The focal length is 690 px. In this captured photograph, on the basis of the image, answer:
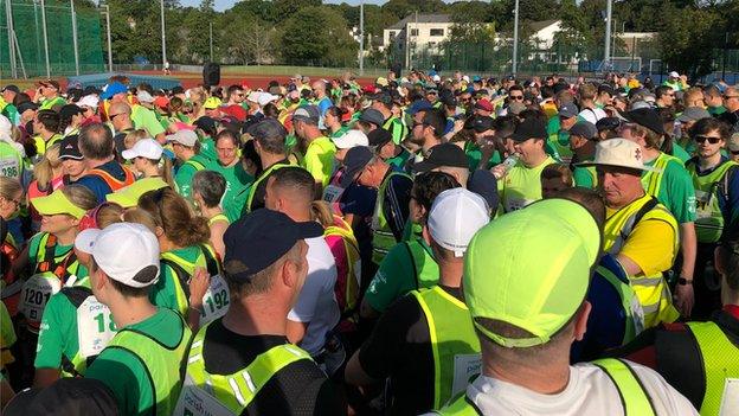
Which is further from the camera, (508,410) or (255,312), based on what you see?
(255,312)

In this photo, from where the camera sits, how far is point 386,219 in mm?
5543

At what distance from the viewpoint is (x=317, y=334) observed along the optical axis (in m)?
4.25

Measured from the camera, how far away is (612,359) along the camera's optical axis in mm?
1890

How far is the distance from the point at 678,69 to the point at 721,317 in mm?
45829

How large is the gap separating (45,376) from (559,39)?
49.1 metres

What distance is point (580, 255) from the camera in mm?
1690

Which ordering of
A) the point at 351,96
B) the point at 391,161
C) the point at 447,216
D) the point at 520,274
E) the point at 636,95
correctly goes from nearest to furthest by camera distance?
the point at 520,274, the point at 447,216, the point at 391,161, the point at 636,95, the point at 351,96

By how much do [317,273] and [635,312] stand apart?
1763 mm

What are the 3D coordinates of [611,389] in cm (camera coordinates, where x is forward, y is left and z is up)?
(174, -61, -46)

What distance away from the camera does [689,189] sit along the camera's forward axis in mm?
5672

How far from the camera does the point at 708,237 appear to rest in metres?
6.34

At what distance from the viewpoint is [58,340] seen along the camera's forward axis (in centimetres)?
345

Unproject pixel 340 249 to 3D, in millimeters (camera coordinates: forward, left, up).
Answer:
(4777, 200, -285)

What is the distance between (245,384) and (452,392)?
86 cm

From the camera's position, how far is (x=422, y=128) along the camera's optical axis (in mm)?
8164

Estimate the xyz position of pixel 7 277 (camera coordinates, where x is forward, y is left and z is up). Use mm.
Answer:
(5039, 2626, -507)

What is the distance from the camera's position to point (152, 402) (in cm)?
287

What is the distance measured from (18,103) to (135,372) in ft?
40.0

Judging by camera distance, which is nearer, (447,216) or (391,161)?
(447,216)

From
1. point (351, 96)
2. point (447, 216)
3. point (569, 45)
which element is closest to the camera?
point (447, 216)

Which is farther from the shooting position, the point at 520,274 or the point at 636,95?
the point at 636,95

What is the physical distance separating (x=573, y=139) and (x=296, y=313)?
16.9 ft
